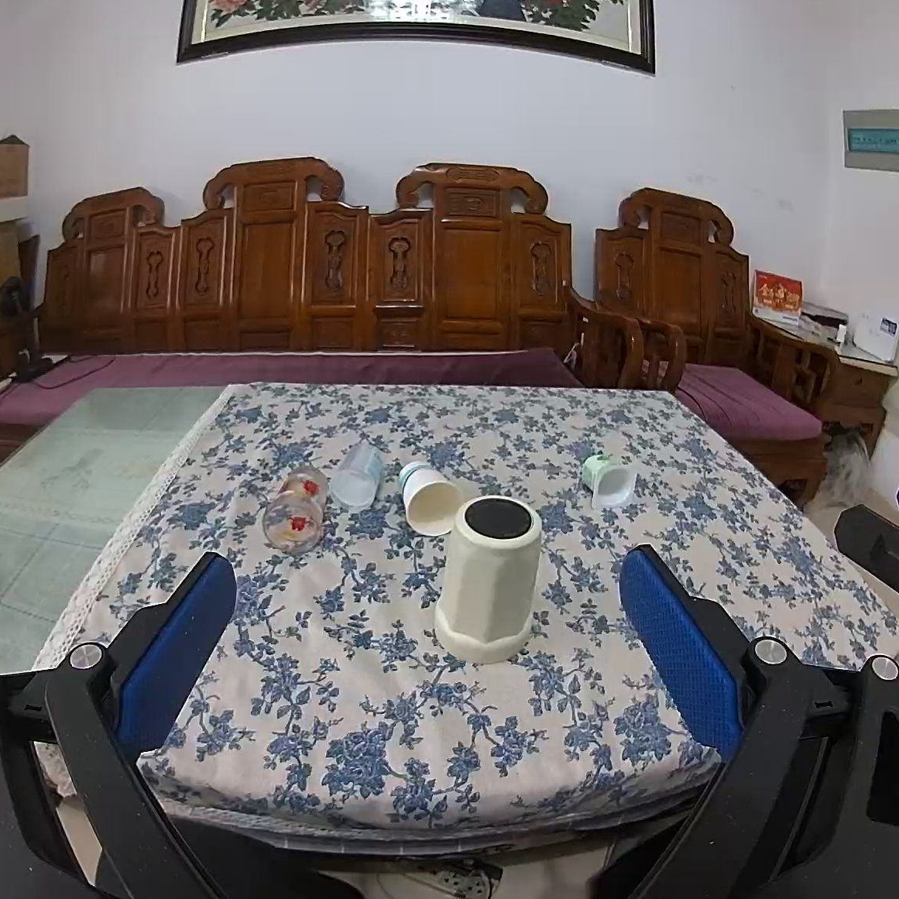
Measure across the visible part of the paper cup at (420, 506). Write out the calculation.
Physical size ~ 6.7 cm
Opposite edges: (408, 522), (444, 477)
Size in the image = sqrt((444 - 408)**2 + (522 - 477)**2) = 58 px
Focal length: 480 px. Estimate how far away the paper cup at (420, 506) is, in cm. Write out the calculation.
Depth = focal length * physical size / size in the image = 480 * 6.7 / 58 = 55.4 cm
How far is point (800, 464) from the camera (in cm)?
116.1
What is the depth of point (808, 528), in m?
0.541
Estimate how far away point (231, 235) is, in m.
1.510
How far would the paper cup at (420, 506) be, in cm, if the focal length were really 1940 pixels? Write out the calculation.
Depth = focal length * physical size / size in the image = 1940 * 6.7 / 58 = 224.1 cm
